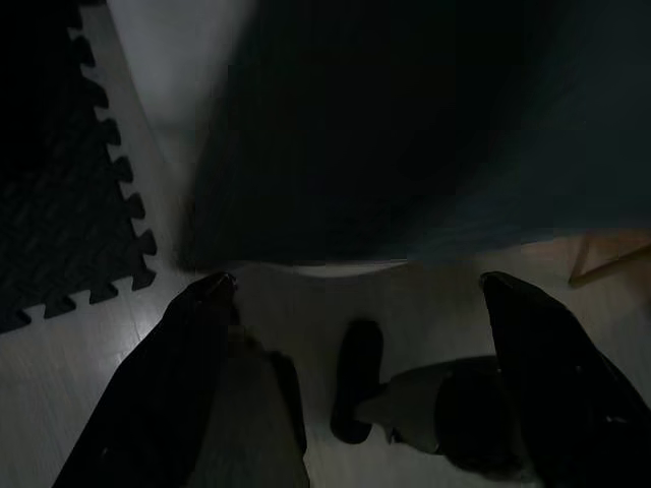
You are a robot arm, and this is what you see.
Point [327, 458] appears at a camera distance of 62.6 centimeters.
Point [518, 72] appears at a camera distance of 7.8 centimeters.
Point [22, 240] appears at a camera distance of 50.5 centimeters.
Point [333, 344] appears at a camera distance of 64.0 centimeters.
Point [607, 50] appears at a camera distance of 9.6 centimeters.
